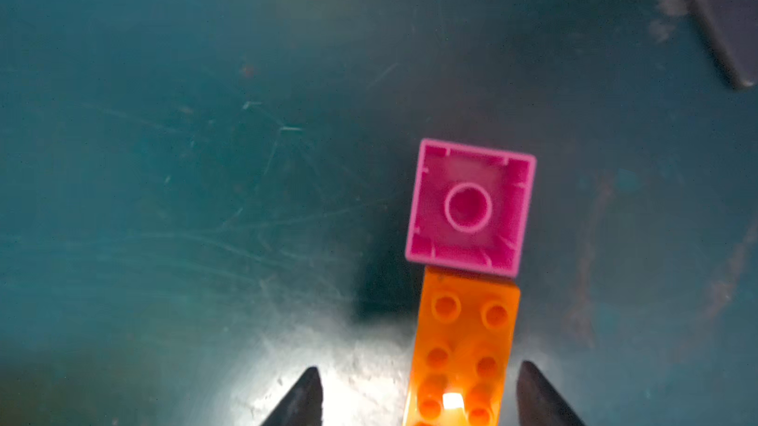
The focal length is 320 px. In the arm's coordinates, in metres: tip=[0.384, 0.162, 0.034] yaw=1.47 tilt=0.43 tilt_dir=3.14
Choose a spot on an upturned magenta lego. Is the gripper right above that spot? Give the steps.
Upturned magenta lego: at (470, 208)
Spot straight below the gripper: (410, 366)
Gap right in the image ≈ 0.018 m
Gap up in the image ≈ 0.049 m
Image right, in the arm's axes = (cos(yaw), sin(yaw)) = (cos(1.47), sin(1.47)) = (0.101, 0.995)
Image up, in the arm's axes = (-sin(yaw), cos(yaw)) = (-0.995, 0.101)
Move = gap right × image right + gap up × image up = 0.018 × (0.101, 0.995) + 0.049 × (-0.995, 0.101) = (-0.047, 0.023) m
Goal = tip + move = (0.384, 0.162) + (-0.047, 0.023) = (0.337, 0.185) m
Distance to move = √((-0.047)² + 0.023²) = 0.052 m
Lined up (within 0.02 m)? 0.052 ≥ 0.02, so no
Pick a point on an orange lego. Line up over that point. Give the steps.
Orange lego: at (460, 377)
Spot straight below the gripper: (410, 366)
Gap right in the image ≈ 0.016 m
Gap up in the image ≈ -0.002 m
Image right, in the arm's axes = (cos(yaw), sin(yaw)) = (cos(1.47), sin(1.47)) = (0.101, 0.995)
Image up, in the arm's axes = (-sin(yaw), cos(yaw)) = (-0.995, 0.101)
Move = gap right × image right + gap up × image up = 0.016 × (0.101, 0.995) + (-0.002) × (-0.995, 0.101) = (0.004, 0.016) m
Goal = tip + move = (0.384, 0.162) + (0.004, 0.016) = (0.388, 0.178) m
Distance to move = √(0.004² + 0.016²) = 0.016 m
Lined up before moving (within 0.02 m)? 0.016 < 0.02, so yes
